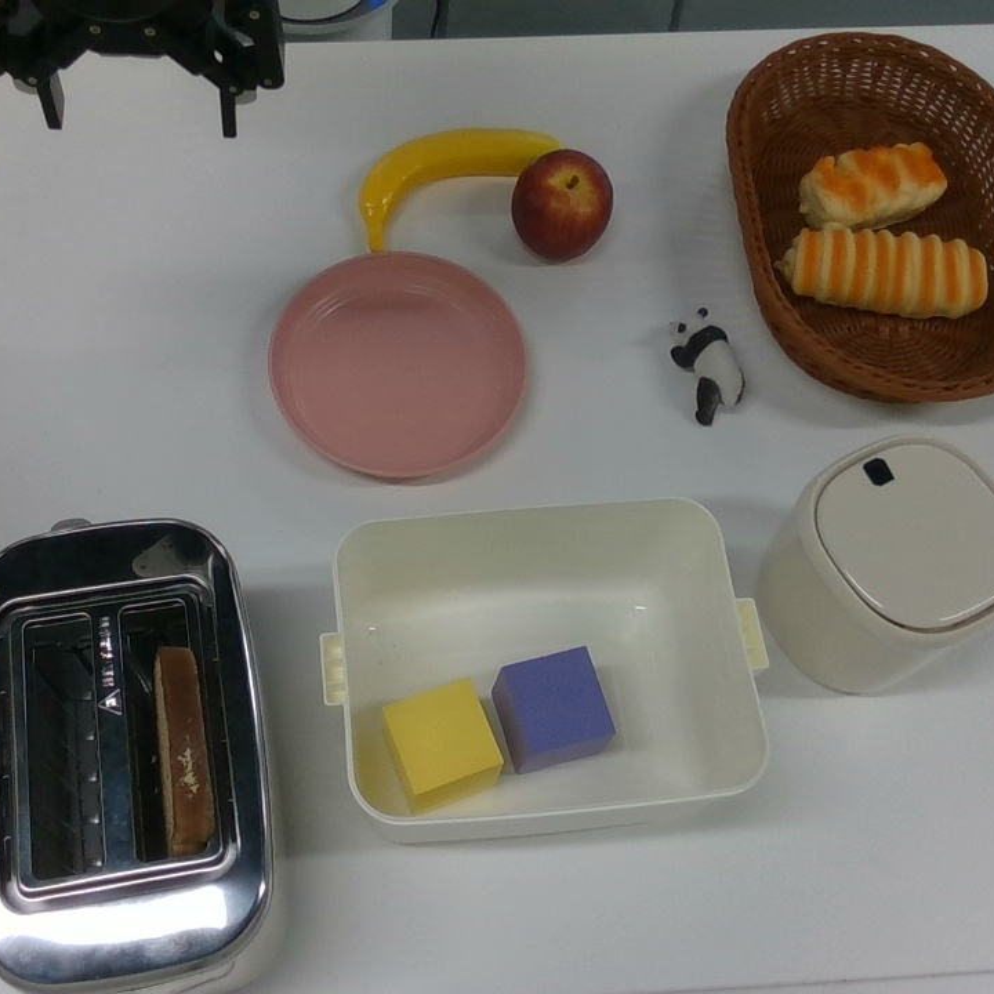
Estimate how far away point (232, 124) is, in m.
0.667
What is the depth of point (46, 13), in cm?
58.1
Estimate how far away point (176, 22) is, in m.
0.587
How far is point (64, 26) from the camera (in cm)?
59.0
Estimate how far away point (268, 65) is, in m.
0.614
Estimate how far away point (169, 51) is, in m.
0.598
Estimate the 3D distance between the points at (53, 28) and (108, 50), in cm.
3.0
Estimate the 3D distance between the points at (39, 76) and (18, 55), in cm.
1.3
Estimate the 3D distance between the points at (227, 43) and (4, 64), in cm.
11.1
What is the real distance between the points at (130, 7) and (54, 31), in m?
0.085
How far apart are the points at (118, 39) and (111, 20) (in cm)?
5.2
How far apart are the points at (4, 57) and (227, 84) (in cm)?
11.0
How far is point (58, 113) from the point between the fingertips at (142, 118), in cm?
4.4
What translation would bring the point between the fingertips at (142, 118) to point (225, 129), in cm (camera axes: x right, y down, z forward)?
4.6, 0.8, -0.8
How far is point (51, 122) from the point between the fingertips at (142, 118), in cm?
4.8
